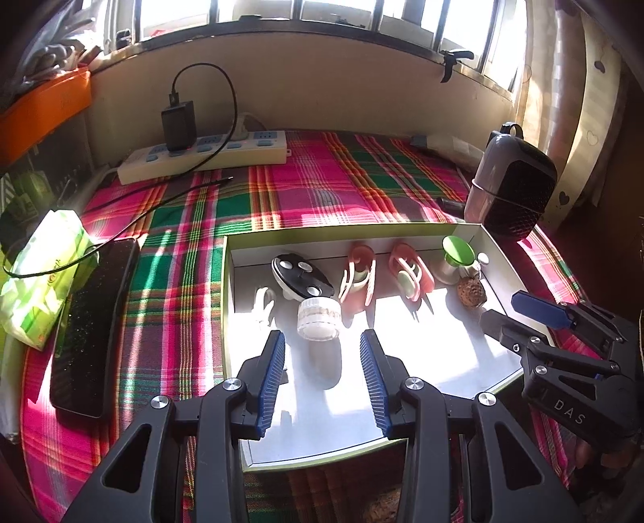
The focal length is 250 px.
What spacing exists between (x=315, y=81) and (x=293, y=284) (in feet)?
1.271

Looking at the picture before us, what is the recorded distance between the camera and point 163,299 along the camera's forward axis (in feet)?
0.536

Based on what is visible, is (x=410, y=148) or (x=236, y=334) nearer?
(x=236, y=334)

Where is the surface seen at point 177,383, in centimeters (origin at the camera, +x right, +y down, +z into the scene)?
(-9.2, 7.0, 12.8)

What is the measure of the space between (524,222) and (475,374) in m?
0.211

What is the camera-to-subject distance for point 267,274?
0.187m

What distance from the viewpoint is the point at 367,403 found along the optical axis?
0.136 meters

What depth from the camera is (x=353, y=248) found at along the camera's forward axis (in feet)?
0.626

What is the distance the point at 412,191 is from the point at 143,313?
0.335m

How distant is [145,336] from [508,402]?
0.285 metres

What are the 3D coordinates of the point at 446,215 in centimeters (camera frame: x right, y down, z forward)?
(15.7, -7.3, 27.8)

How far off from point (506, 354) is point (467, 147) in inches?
15.24

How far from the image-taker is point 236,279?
0.180 metres

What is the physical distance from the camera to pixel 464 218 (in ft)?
0.917

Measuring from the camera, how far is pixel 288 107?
0.368 meters

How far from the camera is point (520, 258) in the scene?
0.256 meters

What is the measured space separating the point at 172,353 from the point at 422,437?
0.157m

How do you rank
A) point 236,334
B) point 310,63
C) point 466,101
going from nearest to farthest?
point 236,334, point 310,63, point 466,101

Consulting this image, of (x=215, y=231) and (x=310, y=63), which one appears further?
(x=310, y=63)

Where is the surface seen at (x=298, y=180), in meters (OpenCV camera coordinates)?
(-0.028, -0.113, 0.285)

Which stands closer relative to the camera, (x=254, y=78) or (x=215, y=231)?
(x=215, y=231)

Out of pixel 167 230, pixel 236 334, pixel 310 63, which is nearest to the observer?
pixel 236 334

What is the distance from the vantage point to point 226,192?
0.838ft
